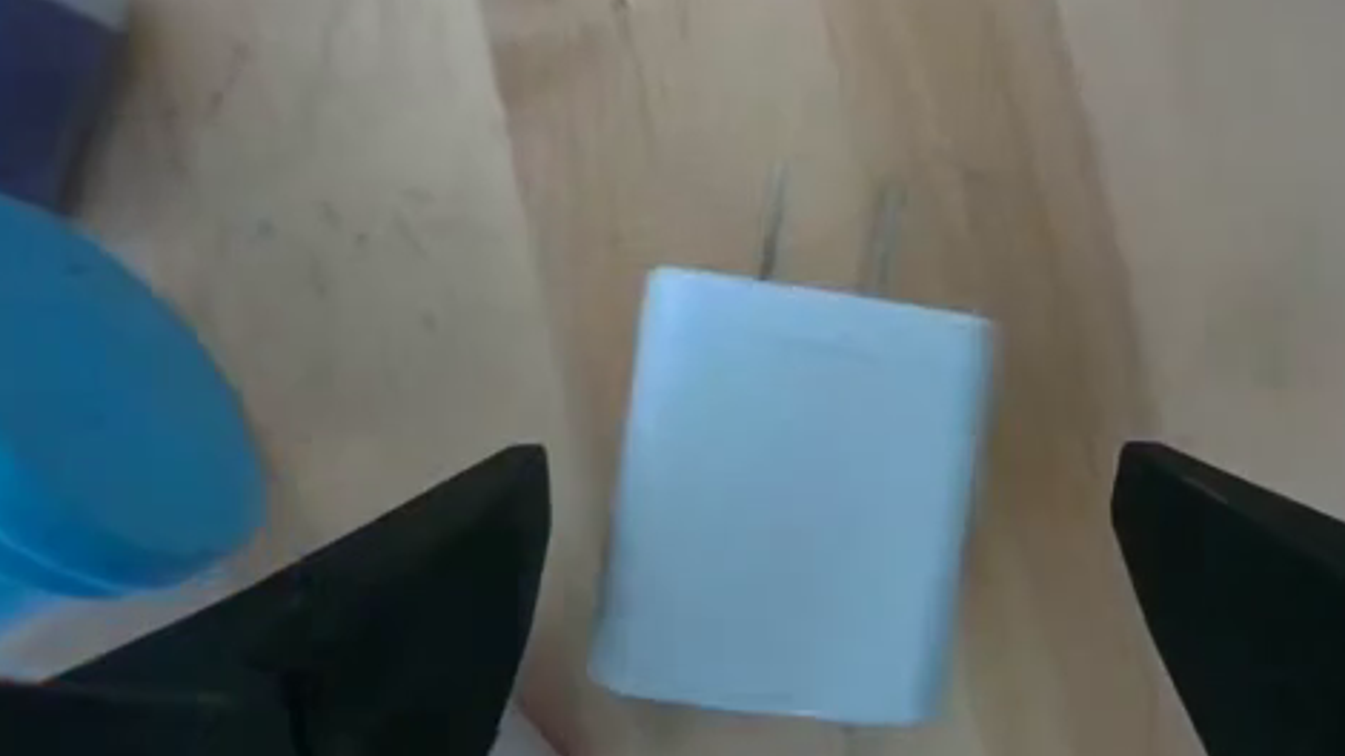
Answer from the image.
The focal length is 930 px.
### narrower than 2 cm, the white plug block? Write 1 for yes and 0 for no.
0

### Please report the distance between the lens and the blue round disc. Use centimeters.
8.0 cm.

